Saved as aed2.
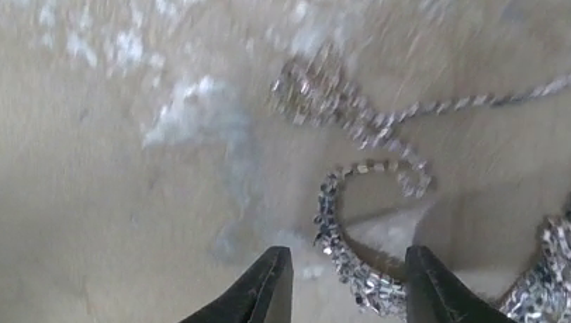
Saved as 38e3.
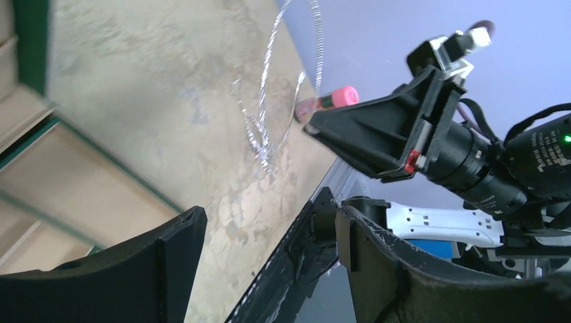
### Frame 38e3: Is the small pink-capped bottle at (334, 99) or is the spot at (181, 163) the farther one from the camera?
the small pink-capped bottle at (334, 99)

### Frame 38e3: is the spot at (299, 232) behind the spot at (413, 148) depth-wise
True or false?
true

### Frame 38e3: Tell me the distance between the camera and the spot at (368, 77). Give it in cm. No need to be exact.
68 cm

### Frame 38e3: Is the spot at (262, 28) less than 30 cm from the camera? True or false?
false

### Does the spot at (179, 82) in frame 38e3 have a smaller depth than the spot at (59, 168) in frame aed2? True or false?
false

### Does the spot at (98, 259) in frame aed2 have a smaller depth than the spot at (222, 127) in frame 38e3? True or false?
true

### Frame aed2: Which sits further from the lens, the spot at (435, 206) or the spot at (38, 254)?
the spot at (38, 254)

